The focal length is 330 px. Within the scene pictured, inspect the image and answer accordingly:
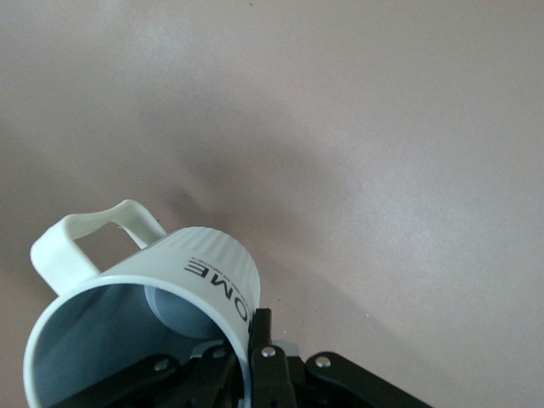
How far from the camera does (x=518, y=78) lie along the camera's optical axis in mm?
251

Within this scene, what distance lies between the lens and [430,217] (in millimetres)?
270

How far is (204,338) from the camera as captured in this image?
207 millimetres

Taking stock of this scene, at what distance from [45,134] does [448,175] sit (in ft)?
1.192

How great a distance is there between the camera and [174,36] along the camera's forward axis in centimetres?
28.4

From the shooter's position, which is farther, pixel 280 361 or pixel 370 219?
pixel 370 219

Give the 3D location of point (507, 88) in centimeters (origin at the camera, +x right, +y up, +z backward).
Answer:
(18.1, 9.1, -25.3)

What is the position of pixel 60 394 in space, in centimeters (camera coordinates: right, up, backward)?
(-8.7, -7.8, -13.3)

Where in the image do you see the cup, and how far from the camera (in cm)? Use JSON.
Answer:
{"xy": [195, 272], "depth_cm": 12.9}

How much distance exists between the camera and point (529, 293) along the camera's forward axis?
26.5 centimetres

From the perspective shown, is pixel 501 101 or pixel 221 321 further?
pixel 501 101

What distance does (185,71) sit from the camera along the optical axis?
28.6cm

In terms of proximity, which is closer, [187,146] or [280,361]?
[280,361]

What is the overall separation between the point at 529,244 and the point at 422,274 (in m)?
0.086

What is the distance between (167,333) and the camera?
0.658 feet

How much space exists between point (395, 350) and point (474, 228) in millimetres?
124

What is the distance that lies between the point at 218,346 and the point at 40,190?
291mm

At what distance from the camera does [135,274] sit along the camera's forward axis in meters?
0.116
